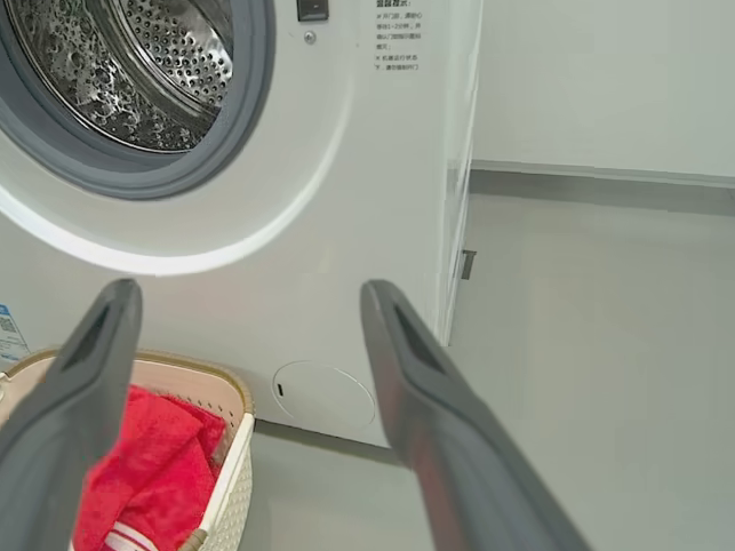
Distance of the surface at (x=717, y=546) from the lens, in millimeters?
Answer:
Looks like 616 millimeters.
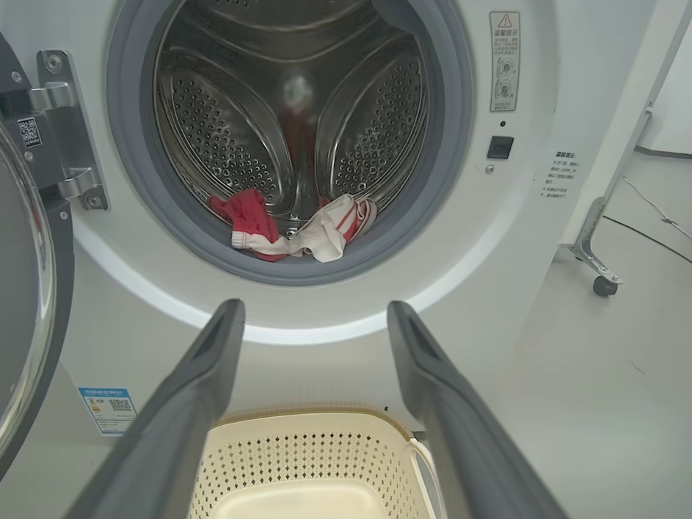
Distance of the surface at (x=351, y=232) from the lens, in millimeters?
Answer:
Looks like 430 millimeters.
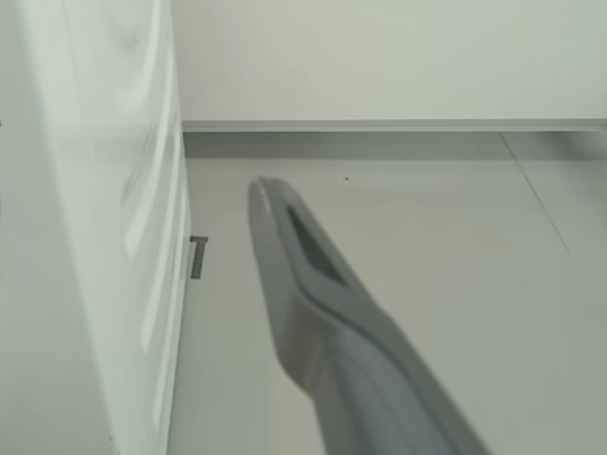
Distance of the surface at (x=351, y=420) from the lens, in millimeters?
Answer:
Looks like 78 millimeters.
